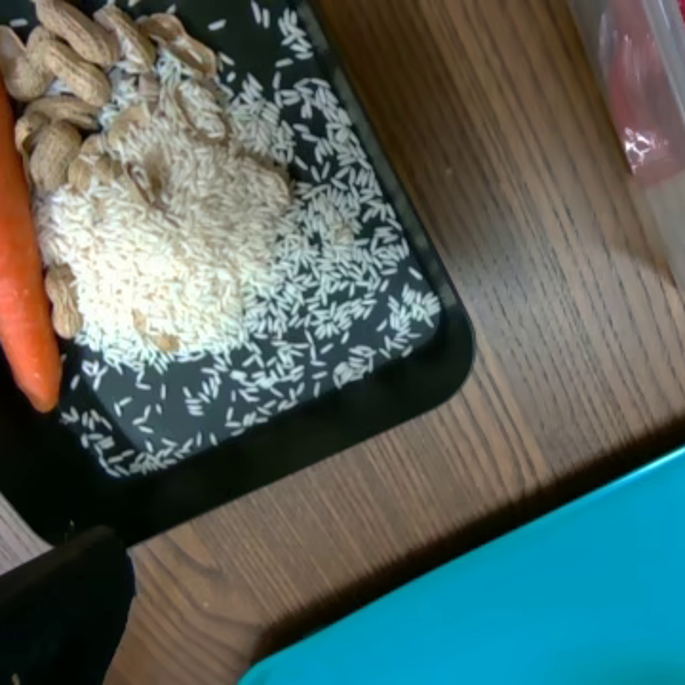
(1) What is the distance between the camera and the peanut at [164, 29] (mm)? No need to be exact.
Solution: About 214 mm from the camera.
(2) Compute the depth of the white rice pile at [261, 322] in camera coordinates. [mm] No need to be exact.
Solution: That's 250 mm.
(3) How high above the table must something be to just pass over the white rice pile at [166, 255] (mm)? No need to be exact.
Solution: Its top is 16 mm up.
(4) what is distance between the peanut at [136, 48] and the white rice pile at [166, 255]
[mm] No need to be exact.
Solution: approx 72 mm
